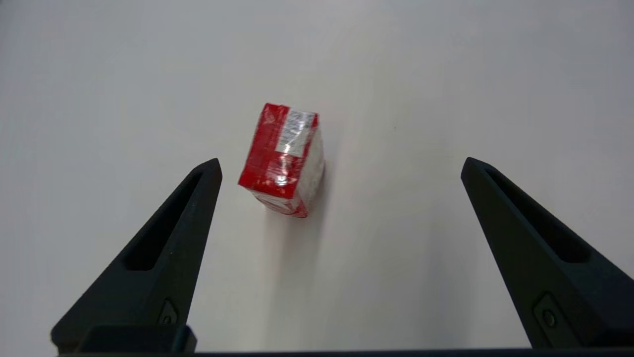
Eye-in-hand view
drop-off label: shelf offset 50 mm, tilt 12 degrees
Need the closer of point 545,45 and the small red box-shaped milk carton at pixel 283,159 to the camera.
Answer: the small red box-shaped milk carton at pixel 283,159
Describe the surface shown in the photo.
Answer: It is a plain, smooth, whitish-grey surface.
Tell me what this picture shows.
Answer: A small red and white box-shaped object sits on a plain pale surface, with two dark gripper fingers reaching in from the lower left and right.
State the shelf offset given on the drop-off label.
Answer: 50 mm
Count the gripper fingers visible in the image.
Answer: There are two gripper fingers.
